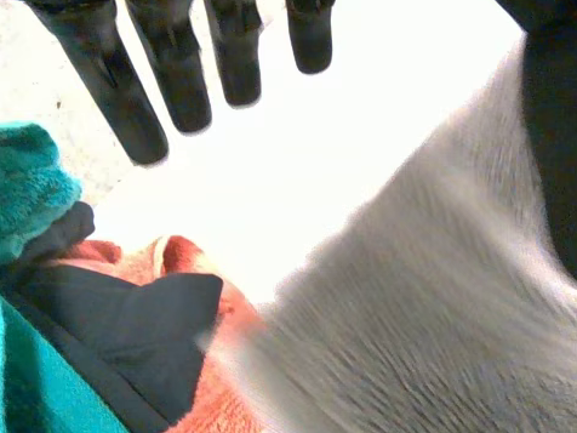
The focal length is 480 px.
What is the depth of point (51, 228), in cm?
25.8
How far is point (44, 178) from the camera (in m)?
0.257
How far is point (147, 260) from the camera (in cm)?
26.4
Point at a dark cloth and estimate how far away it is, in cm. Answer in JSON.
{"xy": [126, 335], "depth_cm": 20.7}
